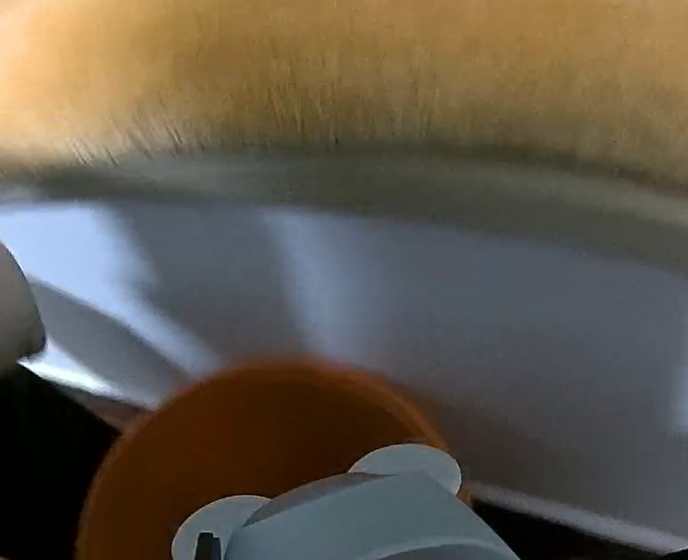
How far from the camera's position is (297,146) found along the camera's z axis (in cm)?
15.1

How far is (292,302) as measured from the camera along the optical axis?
1.011 feet

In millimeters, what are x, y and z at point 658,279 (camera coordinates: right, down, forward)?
(120, -8, 185)

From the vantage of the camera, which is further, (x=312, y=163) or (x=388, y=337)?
(x=388, y=337)

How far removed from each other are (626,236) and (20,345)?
0.621 feet

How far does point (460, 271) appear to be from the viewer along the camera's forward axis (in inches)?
9.36

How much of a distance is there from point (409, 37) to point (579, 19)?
4.0 cm

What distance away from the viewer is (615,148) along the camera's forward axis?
0.12 metres

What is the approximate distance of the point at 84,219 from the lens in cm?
29.5

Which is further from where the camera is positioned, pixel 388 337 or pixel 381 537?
pixel 388 337

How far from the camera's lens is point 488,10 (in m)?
0.11

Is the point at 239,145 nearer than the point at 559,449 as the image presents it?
Yes

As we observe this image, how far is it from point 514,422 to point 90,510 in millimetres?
272

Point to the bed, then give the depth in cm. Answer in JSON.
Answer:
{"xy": [407, 63], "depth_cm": 12.3}

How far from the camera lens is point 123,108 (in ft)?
0.52

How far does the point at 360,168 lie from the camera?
158mm

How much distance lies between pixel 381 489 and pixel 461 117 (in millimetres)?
87

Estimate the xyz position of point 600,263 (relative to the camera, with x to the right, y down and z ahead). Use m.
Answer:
(0.098, -0.011, 0.195)
